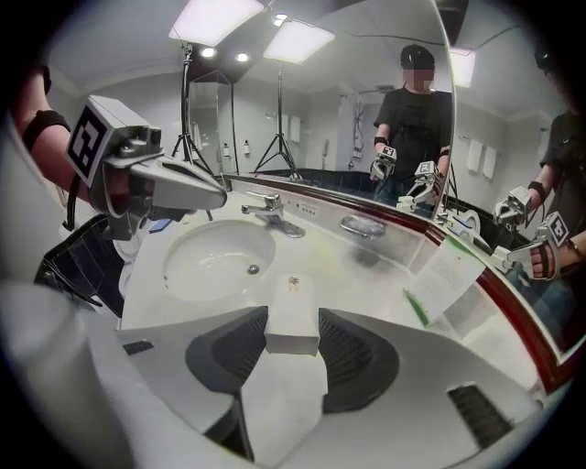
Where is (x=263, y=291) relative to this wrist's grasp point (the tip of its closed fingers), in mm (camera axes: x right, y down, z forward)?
(-57, 55, 147)

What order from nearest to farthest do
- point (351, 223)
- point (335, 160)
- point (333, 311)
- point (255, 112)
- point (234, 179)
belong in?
point (333, 311), point (351, 223), point (234, 179), point (255, 112), point (335, 160)

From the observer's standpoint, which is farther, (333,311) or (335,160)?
(335,160)

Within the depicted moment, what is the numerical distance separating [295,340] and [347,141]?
95.98 inches

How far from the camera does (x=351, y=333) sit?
0.217ft

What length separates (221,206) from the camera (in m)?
0.146

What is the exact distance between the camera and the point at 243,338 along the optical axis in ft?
0.235

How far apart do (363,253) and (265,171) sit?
178.5 cm

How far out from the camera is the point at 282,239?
16.73 inches

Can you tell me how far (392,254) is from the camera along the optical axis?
0.317 metres

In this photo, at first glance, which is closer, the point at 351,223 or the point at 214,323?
the point at 214,323

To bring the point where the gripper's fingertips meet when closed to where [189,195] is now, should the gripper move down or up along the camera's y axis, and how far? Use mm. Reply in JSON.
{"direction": "up", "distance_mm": 94}

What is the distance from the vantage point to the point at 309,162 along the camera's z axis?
2057 millimetres

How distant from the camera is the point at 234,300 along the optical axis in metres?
0.230

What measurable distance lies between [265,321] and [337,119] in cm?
227.7

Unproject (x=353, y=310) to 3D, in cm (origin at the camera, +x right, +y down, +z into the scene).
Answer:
(10.3, 13.1, 21.7)

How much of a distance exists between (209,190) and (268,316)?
0.135 metres

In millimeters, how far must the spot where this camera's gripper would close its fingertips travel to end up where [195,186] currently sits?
139

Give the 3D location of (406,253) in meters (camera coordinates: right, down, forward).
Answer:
(0.275, 0.042, 0.288)

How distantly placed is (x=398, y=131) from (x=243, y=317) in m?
1.021

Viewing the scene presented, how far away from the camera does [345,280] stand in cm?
27.9

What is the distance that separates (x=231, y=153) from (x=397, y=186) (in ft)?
5.539

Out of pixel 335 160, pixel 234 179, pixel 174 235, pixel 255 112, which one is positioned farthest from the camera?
pixel 335 160

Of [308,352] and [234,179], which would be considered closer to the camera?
[308,352]

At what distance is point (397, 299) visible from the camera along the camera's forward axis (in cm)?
22.3

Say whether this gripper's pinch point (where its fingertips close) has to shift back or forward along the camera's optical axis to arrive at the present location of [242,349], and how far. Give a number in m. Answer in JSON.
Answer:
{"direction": "back", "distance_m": 0.037}

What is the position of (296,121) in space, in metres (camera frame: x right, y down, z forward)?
(0.005, -1.686, 1.665)
